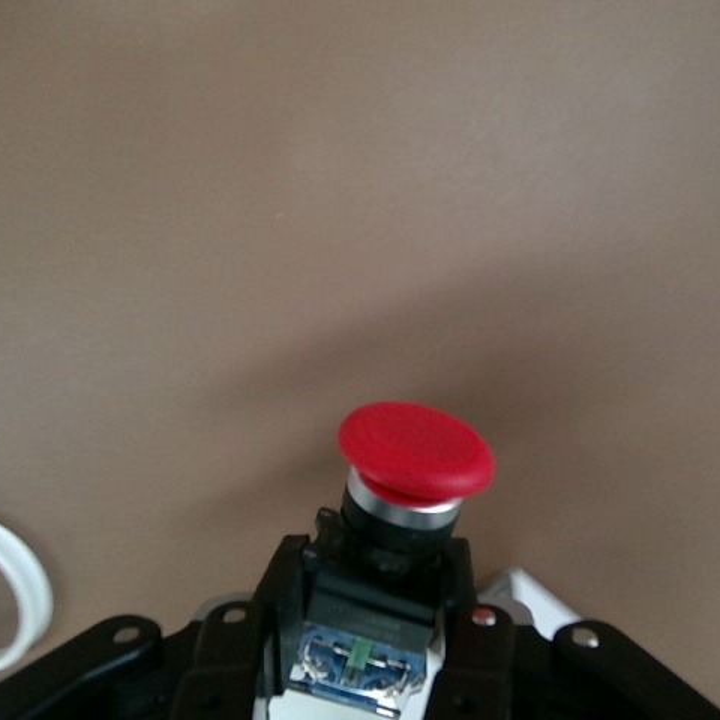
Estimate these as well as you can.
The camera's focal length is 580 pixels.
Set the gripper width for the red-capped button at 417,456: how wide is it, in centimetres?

Around 3.7 centimetres, I'd say.

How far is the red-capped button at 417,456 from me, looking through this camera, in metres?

Roughly 0.138 metres.

